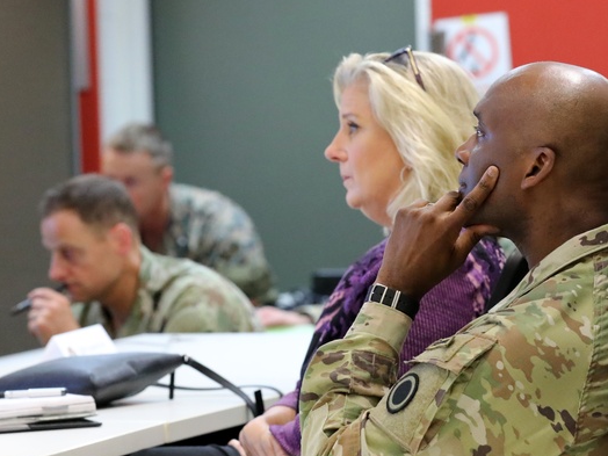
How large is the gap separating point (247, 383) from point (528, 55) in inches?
234

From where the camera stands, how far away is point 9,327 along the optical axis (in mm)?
11586

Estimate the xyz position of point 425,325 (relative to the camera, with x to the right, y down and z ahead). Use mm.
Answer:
(185, 149, 4227)

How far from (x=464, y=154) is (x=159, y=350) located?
2673mm

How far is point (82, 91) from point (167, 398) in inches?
272

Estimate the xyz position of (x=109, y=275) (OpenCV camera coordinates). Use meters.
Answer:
(-0.52, 0.13, 7.38)

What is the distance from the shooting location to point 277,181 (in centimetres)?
1223

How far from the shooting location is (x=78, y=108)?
12195 millimetres

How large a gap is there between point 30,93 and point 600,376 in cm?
831

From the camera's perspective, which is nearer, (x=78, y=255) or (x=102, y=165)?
(x=78, y=255)

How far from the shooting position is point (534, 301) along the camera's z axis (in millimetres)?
3437

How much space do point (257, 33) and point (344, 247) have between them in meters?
1.02

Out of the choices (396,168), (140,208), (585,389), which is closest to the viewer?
(585,389)

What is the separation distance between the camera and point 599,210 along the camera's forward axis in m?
3.60

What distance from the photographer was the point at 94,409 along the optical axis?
5008mm

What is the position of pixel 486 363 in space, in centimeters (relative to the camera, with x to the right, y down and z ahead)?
(22, 16, 331)

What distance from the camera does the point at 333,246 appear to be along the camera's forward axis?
1213 cm

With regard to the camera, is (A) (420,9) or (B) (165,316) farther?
(A) (420,9)

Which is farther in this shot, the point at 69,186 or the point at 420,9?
the point at 420,9

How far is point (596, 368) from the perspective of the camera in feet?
11.0

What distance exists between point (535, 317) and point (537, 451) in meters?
0.17

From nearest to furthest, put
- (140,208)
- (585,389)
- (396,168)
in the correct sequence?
(585,389) → (396,168) → (140,208)

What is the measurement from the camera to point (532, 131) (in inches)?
141
